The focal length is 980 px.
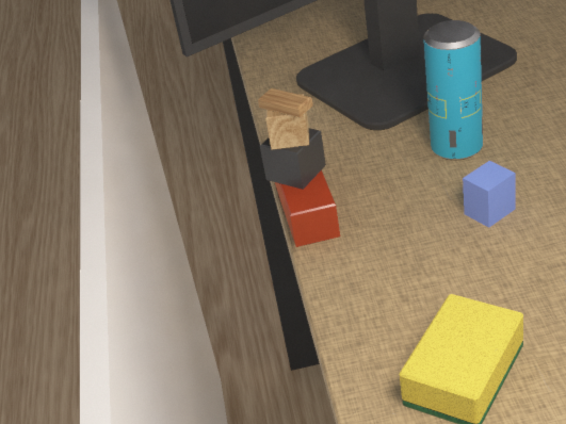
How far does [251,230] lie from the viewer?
7.474 feet

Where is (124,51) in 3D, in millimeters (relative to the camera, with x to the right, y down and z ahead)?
(-220, -222, 1362)

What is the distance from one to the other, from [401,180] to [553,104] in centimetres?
20.2

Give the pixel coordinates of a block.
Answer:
[294,161]

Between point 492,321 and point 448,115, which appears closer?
point 492,321

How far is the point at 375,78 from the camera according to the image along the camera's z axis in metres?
1.128

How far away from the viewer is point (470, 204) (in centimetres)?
90.8

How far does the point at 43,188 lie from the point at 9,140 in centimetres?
30.1

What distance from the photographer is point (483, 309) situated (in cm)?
76.9

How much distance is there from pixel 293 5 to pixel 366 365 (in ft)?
1.340

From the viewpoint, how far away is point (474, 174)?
2.957ft

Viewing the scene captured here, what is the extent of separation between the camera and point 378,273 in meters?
0.876

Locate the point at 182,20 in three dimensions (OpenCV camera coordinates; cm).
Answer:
(-9.6, -18.4, 94.9)

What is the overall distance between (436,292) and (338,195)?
17.5 centimetres

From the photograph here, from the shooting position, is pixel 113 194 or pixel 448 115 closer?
pixel 113 194

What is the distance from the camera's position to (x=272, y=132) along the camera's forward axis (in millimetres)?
898

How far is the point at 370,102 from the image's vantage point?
1.088 metres
